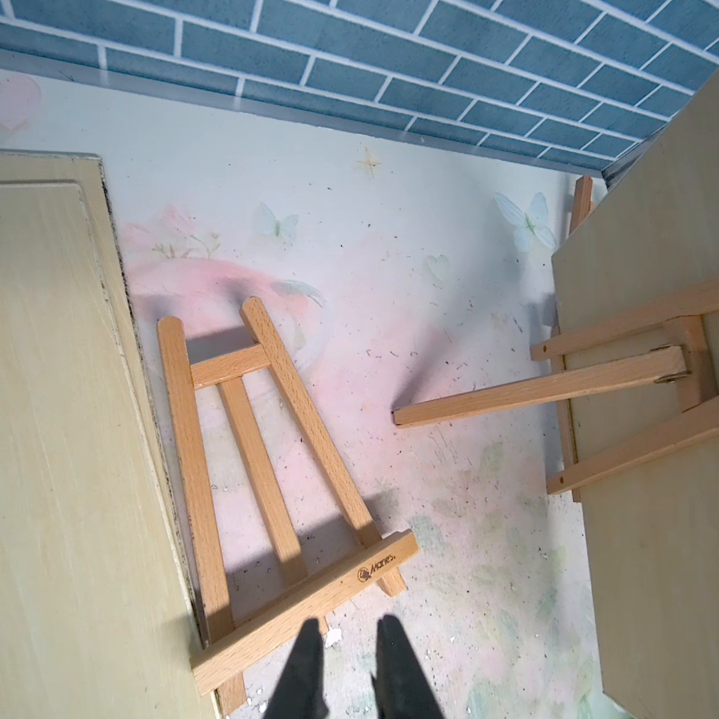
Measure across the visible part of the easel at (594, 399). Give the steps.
Real size ≈ 11.5 cm
Endpoints: (564, 333), (625, 468)
Size in the image = √((625 − 564)² + (468 − 333)²) = 148 px
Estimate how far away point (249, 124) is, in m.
0.421
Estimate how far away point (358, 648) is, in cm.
36.8
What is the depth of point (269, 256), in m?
0.404
